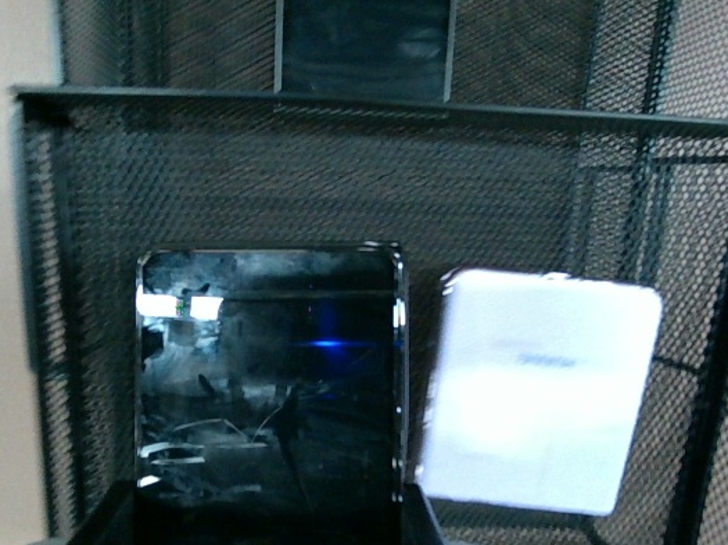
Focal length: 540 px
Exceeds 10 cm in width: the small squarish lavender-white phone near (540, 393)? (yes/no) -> No
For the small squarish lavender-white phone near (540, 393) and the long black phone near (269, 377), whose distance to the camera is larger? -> The small squarish lavender-white phone is more distant.
